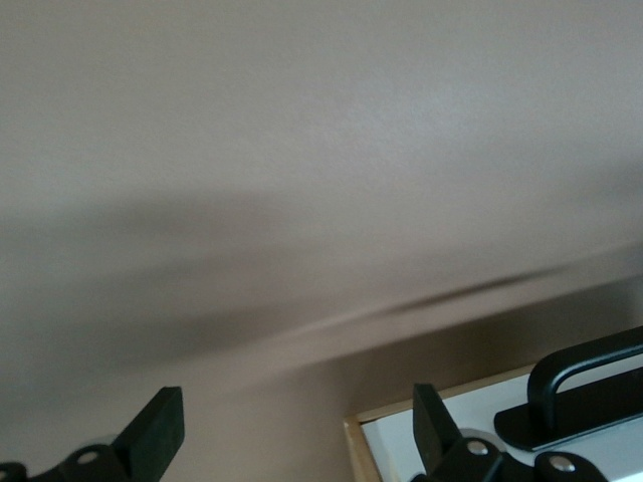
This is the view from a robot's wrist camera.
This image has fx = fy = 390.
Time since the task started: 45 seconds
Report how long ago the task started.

45 seconds

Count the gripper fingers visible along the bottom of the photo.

Two

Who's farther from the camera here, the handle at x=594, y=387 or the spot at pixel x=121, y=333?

spot at pixel x=121, y=333

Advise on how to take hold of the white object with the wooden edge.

Grasp it firmly by its black handle.

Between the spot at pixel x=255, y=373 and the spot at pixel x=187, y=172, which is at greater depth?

spot at pixel x=255, y=373

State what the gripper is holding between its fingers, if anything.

Nothing

